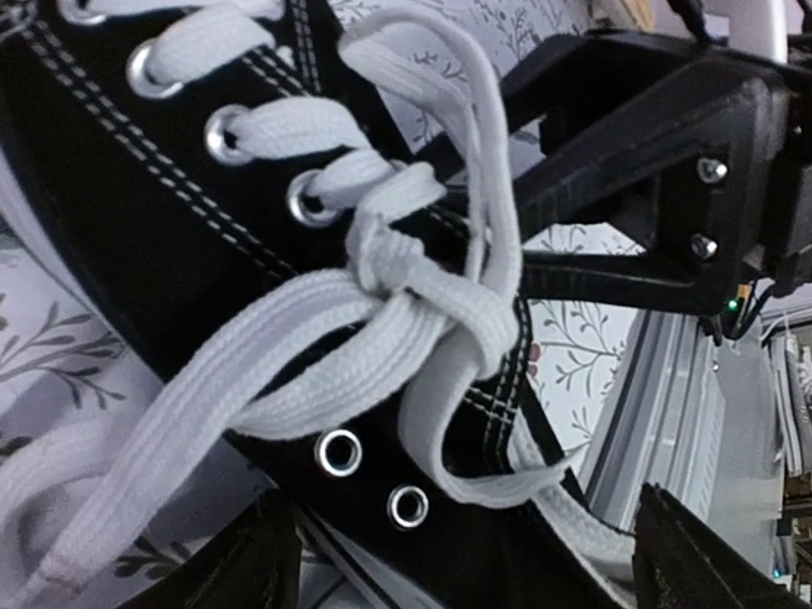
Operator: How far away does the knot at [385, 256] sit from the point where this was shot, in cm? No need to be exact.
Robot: about 7 centimetres
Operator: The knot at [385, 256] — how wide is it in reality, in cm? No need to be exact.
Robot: about 1 centimetre
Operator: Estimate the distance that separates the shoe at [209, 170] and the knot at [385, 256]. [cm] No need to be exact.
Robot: about 3 centimetres
